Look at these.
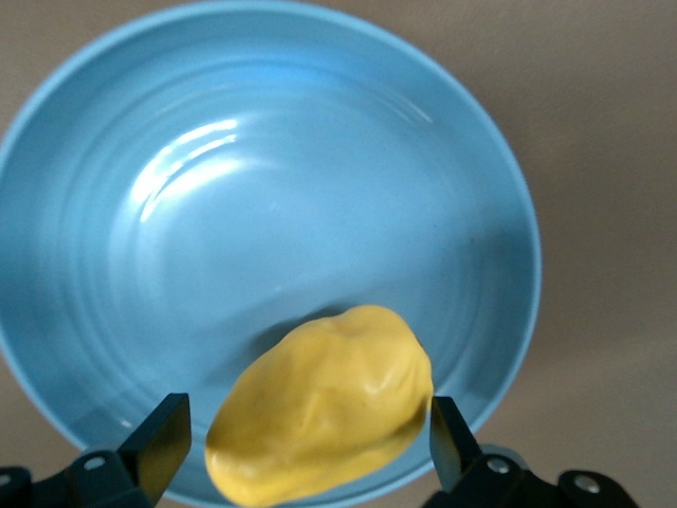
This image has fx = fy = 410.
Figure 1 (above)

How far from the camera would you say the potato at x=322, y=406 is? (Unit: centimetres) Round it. 13 centimetres
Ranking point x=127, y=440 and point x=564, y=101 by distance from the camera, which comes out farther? point x=564, y=101
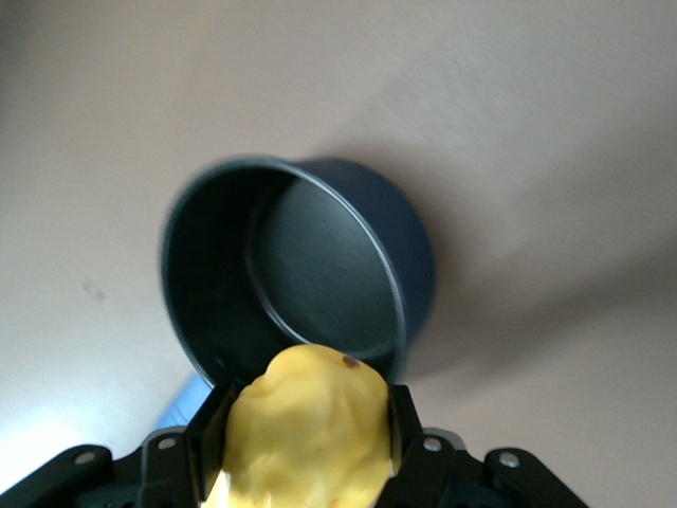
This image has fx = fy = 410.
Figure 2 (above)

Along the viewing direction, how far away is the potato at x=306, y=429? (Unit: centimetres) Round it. 12 centimetres
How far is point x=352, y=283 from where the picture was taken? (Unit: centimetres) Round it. 30 centimetres
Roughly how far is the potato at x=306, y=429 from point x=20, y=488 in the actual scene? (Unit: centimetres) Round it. 7 centimetres
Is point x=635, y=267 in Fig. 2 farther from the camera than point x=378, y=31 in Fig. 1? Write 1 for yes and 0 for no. 1
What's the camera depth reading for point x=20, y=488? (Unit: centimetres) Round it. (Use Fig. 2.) 10 centimetres
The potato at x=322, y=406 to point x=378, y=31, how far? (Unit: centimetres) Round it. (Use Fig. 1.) 12 centimetres
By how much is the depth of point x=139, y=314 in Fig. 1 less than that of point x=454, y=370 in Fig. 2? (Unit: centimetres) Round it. 11 centimetres
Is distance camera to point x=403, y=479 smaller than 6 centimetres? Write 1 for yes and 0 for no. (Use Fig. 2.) 0
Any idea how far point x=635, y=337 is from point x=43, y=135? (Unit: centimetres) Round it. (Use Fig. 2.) 53 centimetres
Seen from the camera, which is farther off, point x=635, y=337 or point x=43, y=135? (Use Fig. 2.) point x=43, y=135
